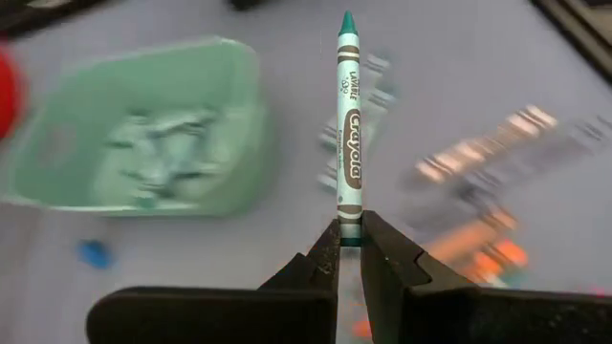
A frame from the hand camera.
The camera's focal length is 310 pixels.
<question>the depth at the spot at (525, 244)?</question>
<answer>Roughly 15.7 cm</answer>
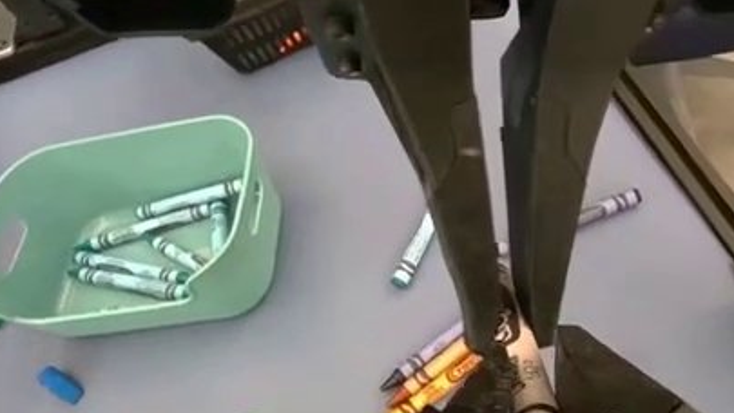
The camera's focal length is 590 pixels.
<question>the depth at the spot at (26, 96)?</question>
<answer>Roughly 51.9 cm</answer>
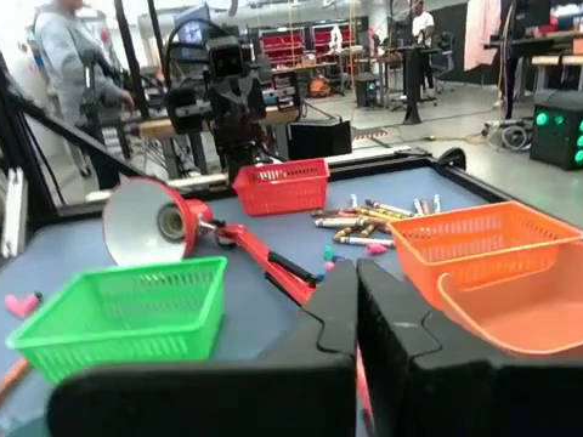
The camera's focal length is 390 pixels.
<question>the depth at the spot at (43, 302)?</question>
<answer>Roughly 48.9 cm</answer>
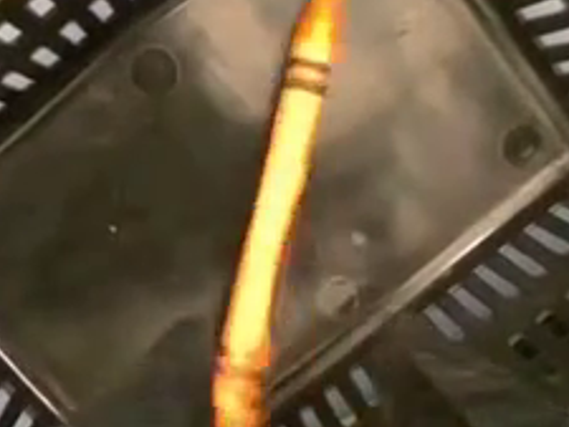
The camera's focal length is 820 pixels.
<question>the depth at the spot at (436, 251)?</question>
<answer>Roughly 18.4 cm</answer>
